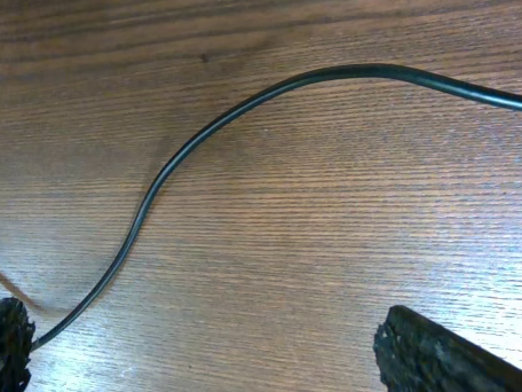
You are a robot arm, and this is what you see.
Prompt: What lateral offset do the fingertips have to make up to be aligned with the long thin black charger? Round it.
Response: Right: 0.12 m.

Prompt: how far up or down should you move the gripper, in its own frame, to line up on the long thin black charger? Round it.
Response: Up: 0.04 m.

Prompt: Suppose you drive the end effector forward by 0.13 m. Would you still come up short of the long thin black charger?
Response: No.

